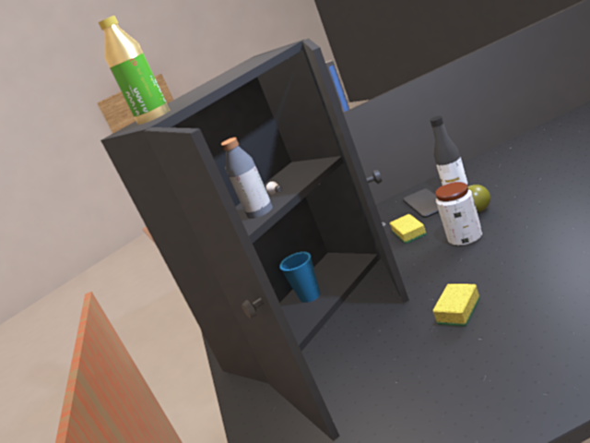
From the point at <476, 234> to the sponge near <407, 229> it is 0.6 feet.
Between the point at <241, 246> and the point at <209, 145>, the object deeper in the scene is the point at <209, 145>.
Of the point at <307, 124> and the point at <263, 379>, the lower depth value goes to the point at <263, 379>.
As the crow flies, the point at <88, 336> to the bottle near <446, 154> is 3.2 feet.
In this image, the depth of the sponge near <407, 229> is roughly 4.5 feet.
